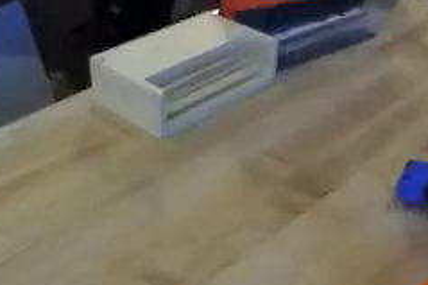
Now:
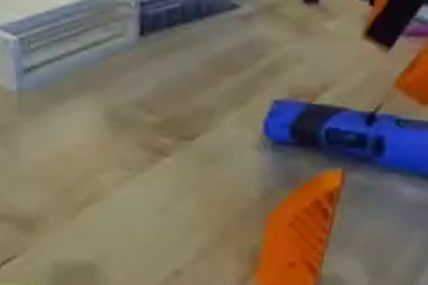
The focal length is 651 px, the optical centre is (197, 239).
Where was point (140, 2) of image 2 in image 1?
[279, 41]
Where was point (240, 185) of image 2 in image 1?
[370, 250]
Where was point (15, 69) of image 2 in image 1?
[160, 119]
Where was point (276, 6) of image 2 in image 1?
[415, 33]
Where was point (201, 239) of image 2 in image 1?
out of view
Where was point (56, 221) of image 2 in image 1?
[195, 283]
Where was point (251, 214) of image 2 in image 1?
[379, 284]
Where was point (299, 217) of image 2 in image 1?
out of view
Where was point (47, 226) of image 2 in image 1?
out of view
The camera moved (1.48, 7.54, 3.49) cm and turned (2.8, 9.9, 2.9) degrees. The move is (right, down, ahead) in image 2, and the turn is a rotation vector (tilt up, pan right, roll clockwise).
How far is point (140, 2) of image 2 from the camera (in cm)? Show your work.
Same point in image 1: (279, 41)
Lens distortion: small
Without the rotation = (279, 41) rotated by (-2.8, -9.9, -2.9) degrees = (157, 75)
Parallax in y = 75 - 2 = 73 px
Pixels from centre = 75 - 239 = -164 px
Depth = (focal length * move down - pixels from centre * move ahead) / parallax = (651 * 7.54 - (-164) * 3.49) / 73 = (4908.54 - (-572.36)) / 73 = 5480.9 / 73 = 75.1 cm
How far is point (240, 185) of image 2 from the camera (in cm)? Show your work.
Same point in image 1: (370, 250)
Lens distortion: small
Without the rotation = (370, 250) rotated by (-2.8, -9.9, -2.9) degrees = (255, 275)
Parallax in y = 275 - 185 = 90 px
Pixels from centre = 275 - 239 = 36 px
Depth = (focal length * move down - pixels from centre * move ahead) / parallax = (651 * 7.54 - 36 * 3.49) / 90 = (4908.54 - 125.64) / 90 = 4782.9 / 90 = 53.1 cm
